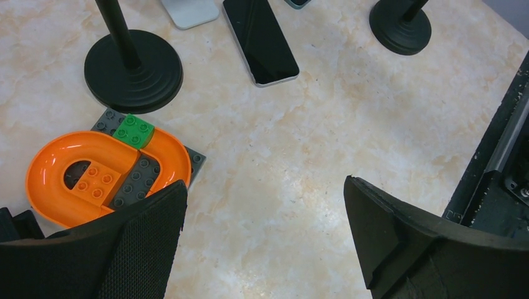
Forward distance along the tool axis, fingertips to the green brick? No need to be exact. 12 cm
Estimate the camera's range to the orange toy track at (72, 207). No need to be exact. 26 cm
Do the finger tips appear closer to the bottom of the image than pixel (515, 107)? yes
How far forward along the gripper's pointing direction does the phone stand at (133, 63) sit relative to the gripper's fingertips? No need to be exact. 20 cm
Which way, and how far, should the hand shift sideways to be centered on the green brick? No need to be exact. left 15 cm
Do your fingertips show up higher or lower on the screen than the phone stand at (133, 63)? lower
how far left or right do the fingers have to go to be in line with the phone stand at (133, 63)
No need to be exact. left 16 cm
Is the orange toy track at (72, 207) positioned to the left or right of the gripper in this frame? left
